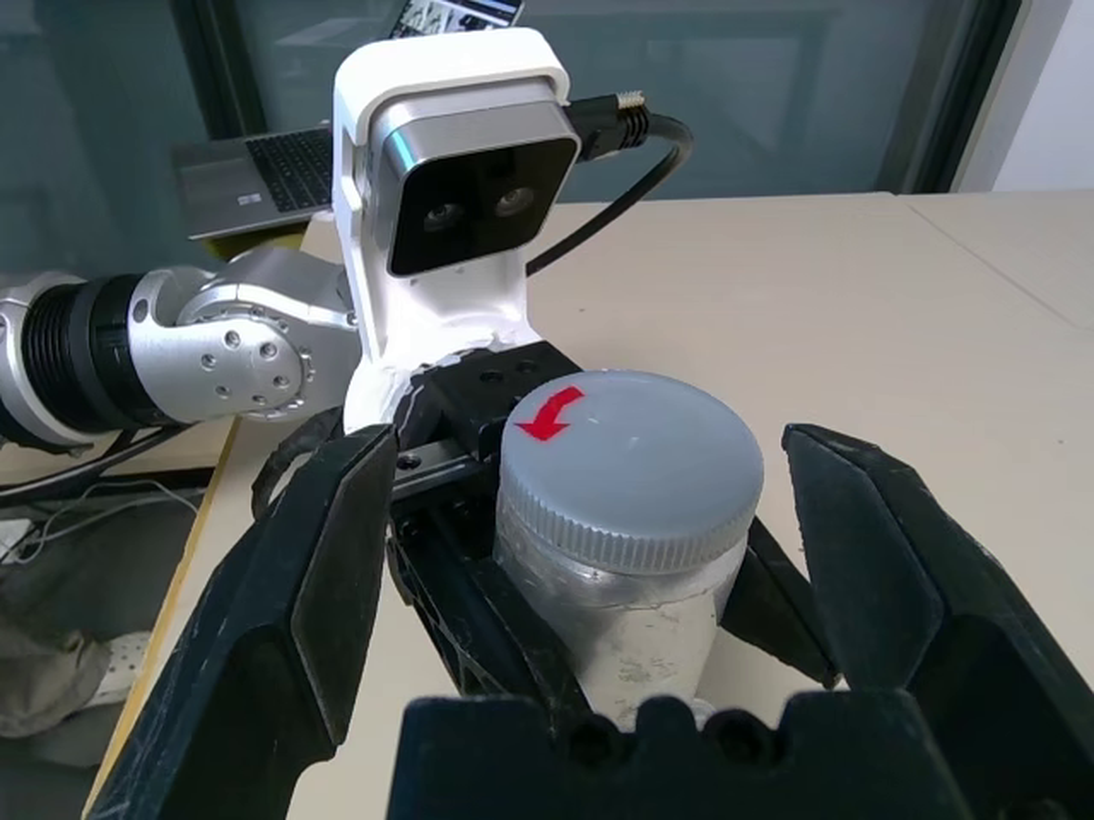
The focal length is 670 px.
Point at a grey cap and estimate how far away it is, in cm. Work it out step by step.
Pixel: (633, 474)
Endpoints: (500, 466), (762, 478)
Apparent size = sqrt((762 - 500)^2 + (478 - 466)^2) = 262 px
Real size: about 4.8 cm
Distance from the camera = focal length * real size / apparent size = 670 * 4.8 / 262 = 12.3 cm
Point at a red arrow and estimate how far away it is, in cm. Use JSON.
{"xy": [544, 426], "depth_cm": 13.2}
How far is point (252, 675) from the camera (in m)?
0.071
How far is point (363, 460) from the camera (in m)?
0.104
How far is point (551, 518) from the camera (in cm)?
11.6
